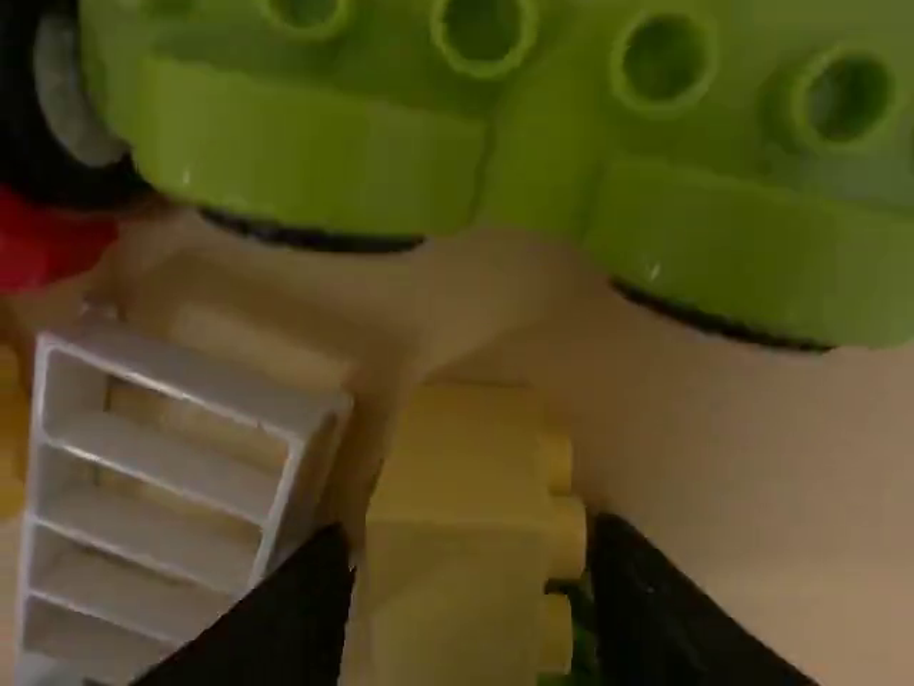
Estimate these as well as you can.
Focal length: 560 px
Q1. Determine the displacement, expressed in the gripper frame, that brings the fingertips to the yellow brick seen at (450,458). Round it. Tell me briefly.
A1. About 0.00m left, 0.03m up and 0.01m back.

